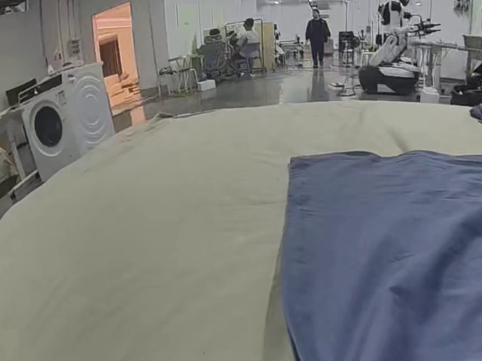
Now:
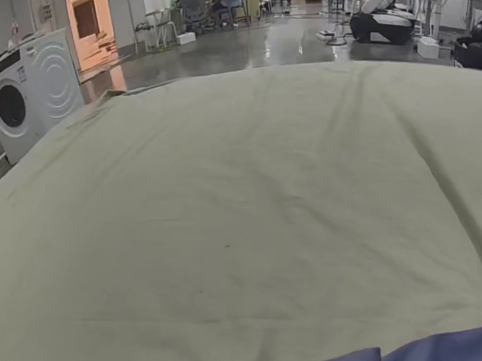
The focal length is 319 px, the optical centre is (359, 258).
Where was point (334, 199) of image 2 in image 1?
[341, 163]
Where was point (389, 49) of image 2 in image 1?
[394, 98]
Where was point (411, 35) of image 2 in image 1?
[415, 87]
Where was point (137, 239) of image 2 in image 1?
[216, 179]
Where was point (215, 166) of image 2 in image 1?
[264, 151]
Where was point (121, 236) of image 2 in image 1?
[203, 179]
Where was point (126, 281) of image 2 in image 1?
[212, 194]
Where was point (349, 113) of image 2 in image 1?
[353, 128]
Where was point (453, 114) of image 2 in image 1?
[427, 129]
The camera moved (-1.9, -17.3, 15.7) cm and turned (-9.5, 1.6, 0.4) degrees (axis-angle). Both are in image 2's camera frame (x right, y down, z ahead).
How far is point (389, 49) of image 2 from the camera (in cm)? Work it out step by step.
Same point in image 1: (394, 98)
Lens distortion: too large to triangulate
Depth ≈ 309.0 cm
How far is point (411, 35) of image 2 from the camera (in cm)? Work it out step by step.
Same point in image 1: (415, 87)
Lens distortion: too large to triangulate
Depth ≈ 325.1 cm
